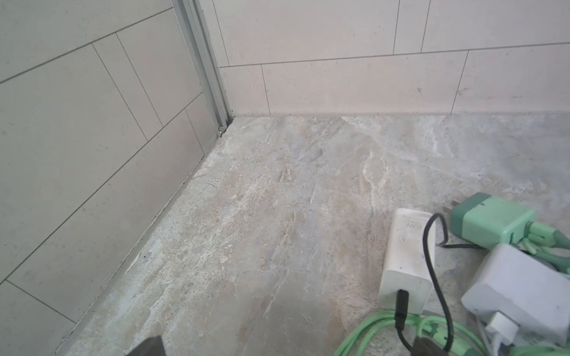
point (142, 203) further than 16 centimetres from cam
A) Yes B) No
A
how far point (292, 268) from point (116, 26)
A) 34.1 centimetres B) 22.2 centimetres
A
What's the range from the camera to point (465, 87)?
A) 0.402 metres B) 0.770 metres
A
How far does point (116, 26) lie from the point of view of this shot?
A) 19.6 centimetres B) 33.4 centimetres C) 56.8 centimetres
B
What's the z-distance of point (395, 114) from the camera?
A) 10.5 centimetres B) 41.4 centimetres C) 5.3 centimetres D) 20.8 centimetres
B
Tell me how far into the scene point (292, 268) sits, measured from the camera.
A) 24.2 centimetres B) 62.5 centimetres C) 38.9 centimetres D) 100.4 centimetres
A
